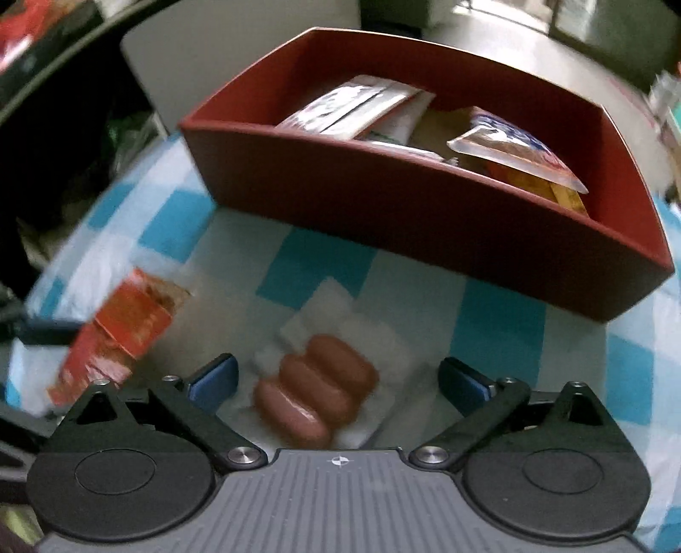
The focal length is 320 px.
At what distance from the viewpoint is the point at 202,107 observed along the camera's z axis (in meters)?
0.149

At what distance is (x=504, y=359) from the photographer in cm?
14.8

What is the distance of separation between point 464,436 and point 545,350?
0.120 metres

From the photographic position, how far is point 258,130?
0.132 meters

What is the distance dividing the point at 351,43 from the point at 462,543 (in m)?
0.314

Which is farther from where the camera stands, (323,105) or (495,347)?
(323,105)

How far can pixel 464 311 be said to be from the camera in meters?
0.161

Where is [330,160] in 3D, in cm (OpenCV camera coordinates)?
(-0.4, -5.7, 13.3)

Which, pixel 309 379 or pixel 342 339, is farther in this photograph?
pixel 342 339

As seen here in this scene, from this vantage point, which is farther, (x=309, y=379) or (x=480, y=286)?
(x=480, y=286)

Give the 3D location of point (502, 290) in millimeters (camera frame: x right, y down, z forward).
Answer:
(92, 1, 164)

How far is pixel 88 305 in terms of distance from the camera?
0.175 metres

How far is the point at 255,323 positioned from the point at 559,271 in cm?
16.2

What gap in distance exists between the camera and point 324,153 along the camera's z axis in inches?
5.15

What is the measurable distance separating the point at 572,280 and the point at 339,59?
0.256 metres

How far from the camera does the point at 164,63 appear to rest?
0.290 m

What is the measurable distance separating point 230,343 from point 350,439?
0.079 m

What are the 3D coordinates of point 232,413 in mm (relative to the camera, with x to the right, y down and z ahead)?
(-53, 61, 140)

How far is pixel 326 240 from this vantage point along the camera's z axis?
184mm

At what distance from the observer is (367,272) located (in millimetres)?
173

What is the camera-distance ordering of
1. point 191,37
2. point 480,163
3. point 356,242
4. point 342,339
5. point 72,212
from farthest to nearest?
point 72,212 > point 191,37 > point 480,163 > point 356,242 > point 342,339

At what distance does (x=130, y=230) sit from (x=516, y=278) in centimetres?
26.3

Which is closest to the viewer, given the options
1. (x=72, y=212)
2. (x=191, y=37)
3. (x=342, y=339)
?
(x=342, y=339)
